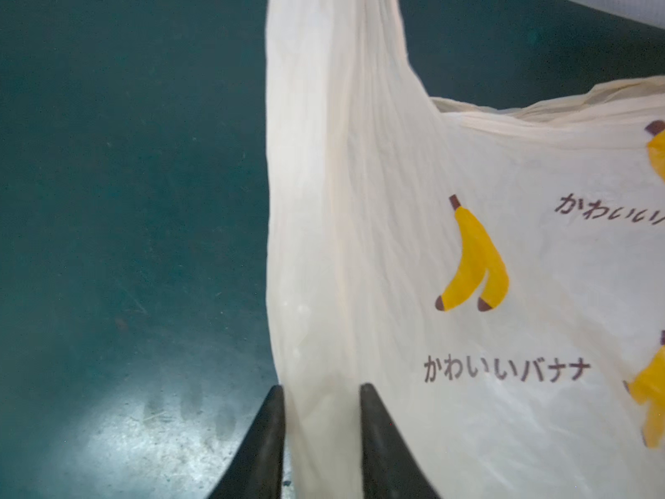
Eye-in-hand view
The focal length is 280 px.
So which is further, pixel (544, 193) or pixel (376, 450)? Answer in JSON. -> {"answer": "pixel (544, 193)"}
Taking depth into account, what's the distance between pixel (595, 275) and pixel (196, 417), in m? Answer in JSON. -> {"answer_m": 0.256}
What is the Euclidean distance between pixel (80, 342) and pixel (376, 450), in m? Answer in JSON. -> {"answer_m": 0.193}
